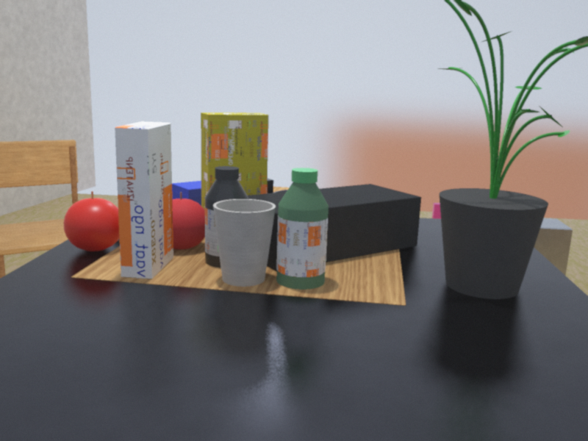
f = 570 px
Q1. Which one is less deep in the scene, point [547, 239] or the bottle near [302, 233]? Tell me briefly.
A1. The bottle near [302, 233].

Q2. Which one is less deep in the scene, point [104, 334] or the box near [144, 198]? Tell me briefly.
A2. Point [104, 334].

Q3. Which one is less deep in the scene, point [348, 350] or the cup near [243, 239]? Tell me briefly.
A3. Point [348, 350].

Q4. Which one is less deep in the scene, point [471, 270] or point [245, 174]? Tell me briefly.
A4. Point [471, 270].

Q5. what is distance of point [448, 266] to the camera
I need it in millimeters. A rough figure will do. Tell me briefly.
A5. It's 674 mm away.

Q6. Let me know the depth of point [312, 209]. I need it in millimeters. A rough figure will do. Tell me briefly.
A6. 636 mm.

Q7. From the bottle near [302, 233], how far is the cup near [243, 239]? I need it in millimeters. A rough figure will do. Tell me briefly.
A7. They're about 66 mm apart.

